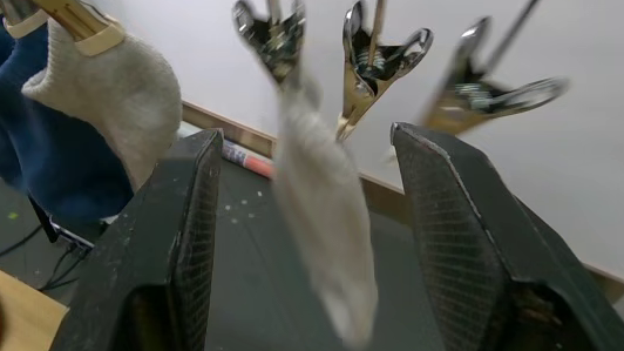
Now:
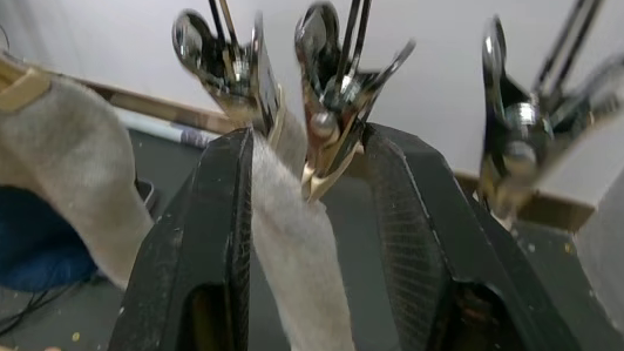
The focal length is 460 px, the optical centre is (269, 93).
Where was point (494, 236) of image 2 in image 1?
on the gripper
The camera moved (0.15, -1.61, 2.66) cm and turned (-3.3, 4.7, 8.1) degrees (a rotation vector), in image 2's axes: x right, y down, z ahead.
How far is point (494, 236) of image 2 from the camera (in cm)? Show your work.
Same point in image 1: it moves with the camera, so can't triangulate
Depth by eye ≈ 6.6 cm
